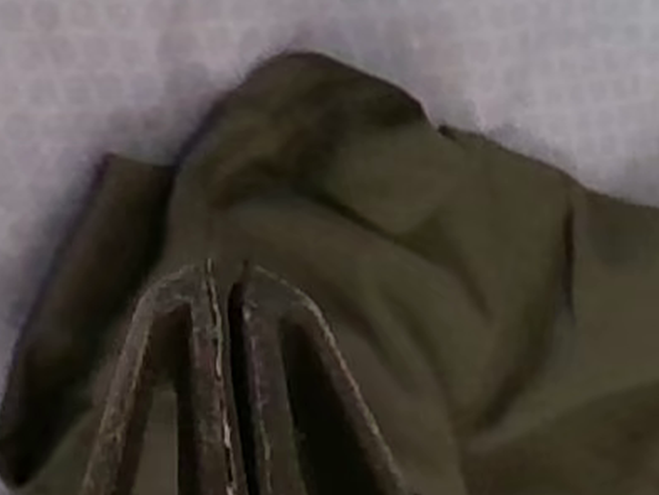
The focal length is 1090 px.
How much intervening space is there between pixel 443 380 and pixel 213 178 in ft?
0.257

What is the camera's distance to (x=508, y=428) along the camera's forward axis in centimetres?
28.7

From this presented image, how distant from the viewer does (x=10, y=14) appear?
22.4cm

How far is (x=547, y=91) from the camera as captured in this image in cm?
27.9

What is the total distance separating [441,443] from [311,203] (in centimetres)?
7.2

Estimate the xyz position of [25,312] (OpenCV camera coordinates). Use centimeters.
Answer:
(-7.3, 1.5, 24.9)

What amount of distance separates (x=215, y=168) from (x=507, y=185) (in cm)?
7.5

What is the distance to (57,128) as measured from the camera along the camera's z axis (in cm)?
23.7

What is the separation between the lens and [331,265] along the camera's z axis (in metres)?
0.249

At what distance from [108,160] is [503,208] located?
9.7 cm

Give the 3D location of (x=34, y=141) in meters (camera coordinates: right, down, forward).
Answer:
(-0.066, -0.024, 0.236)

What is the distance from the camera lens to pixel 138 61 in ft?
0.791

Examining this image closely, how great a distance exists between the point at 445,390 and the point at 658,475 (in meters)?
0.076

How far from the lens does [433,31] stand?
260mm

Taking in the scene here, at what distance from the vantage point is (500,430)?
28.5cm

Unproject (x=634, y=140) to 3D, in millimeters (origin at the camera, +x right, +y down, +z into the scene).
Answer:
(75, -27, 299)

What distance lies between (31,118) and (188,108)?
3.7 cm

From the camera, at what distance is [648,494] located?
310 mm
